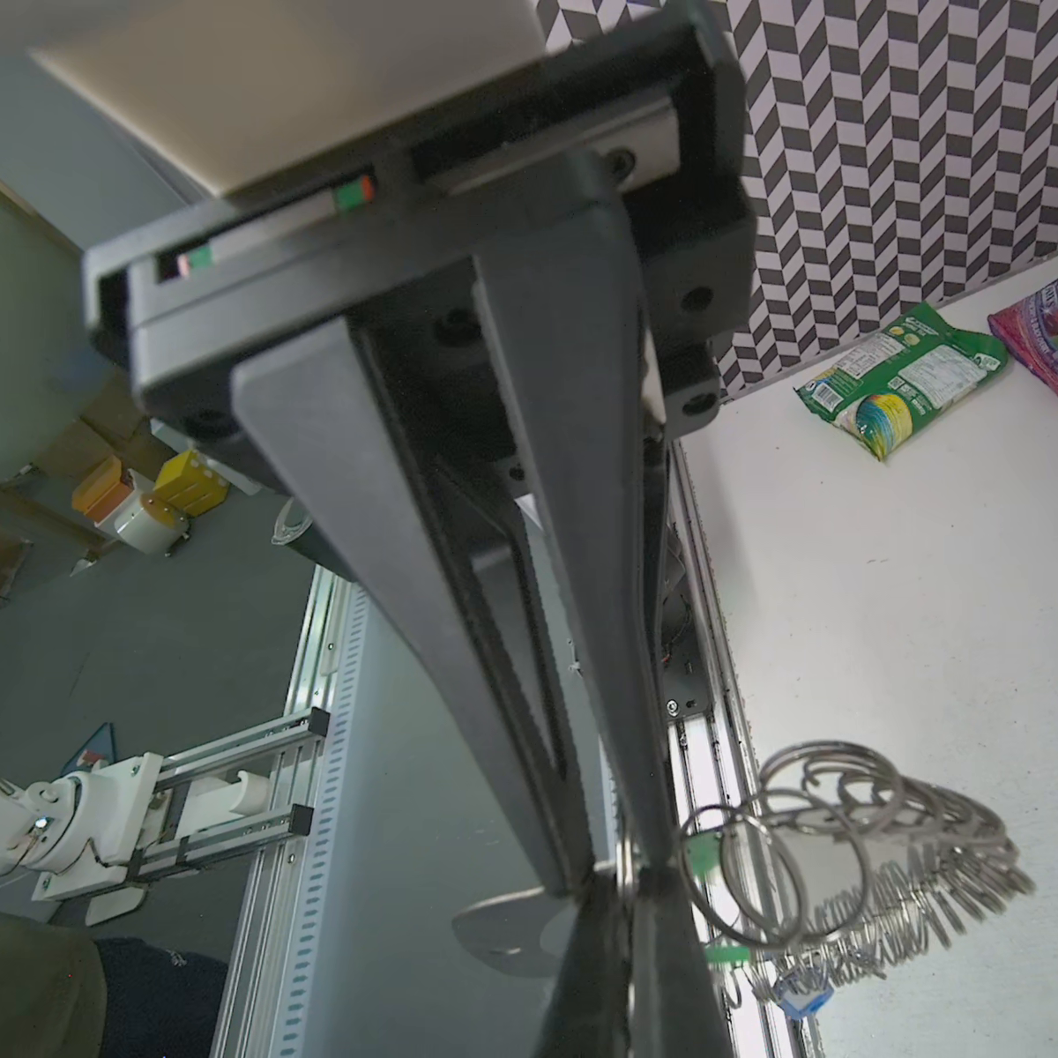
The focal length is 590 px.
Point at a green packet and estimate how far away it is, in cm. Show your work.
Pixel: (919, 365)
Endpoints: (836, 425), (961, 330)
Size in the image = √((961 − 836)² + (425 − 330)²) = 157 px
Physical size ≈ 15.4 cm
Distance = focal length × physical size / size in the image = 590 × 15.4 / 157 = 57.9 cm
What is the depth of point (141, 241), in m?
0.09
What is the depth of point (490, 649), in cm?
8.6
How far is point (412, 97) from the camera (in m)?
0.08
